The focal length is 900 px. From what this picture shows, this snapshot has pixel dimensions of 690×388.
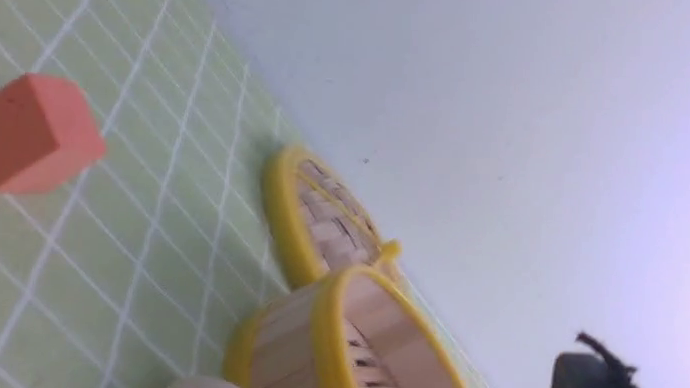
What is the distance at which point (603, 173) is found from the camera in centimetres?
82.5

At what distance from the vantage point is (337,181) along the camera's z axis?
2.388 feet

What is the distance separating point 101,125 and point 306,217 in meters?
0.201

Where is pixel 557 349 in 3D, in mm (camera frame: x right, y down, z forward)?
(219, 161, 938)

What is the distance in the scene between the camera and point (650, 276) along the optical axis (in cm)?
88.8

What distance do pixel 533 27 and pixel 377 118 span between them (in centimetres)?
15.3

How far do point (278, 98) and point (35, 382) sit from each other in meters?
0.491

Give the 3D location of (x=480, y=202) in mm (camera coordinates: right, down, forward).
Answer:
(126, 8, 842)

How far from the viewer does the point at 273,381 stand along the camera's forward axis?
42.6 cm

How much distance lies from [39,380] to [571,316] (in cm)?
68.5

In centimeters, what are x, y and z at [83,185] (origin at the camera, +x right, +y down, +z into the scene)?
(-12.1, -0.4, 41.5)

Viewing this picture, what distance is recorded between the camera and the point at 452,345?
0.913 meters

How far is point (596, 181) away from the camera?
829 millimetres

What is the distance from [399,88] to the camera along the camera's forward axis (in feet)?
2.564

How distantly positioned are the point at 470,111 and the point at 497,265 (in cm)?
17.1

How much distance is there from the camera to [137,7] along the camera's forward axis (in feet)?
1.946

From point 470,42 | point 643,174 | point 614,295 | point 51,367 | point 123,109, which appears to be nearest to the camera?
point 51,367

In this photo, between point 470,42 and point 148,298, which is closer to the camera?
point 148,298

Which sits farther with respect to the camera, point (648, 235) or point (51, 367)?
point (648, 235)

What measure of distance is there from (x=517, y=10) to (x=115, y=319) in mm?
478

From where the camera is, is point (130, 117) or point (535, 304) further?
point (535, 304)

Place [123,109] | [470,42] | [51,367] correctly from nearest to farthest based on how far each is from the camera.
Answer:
1. [51,367]
2. [123,109]
3. [470,42]

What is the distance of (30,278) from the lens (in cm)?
34.4
